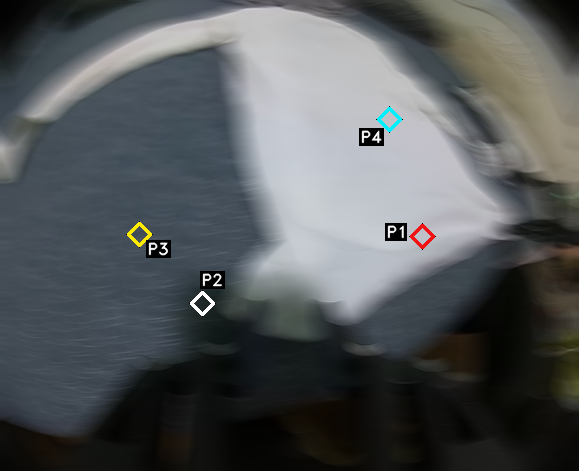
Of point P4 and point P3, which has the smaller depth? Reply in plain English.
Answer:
From the camera's viewpoint, the closer of point P4 and point P3 is point P3.
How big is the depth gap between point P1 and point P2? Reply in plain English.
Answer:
The depth of point P1 exceeds that of point P2 by 5.0 cm.
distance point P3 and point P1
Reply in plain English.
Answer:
The distance from point P3 to point P1 is 23.8 cm.
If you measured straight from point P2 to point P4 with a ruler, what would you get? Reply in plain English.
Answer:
The distance separating point P2 and point P4 is roughly 27.9 cm.
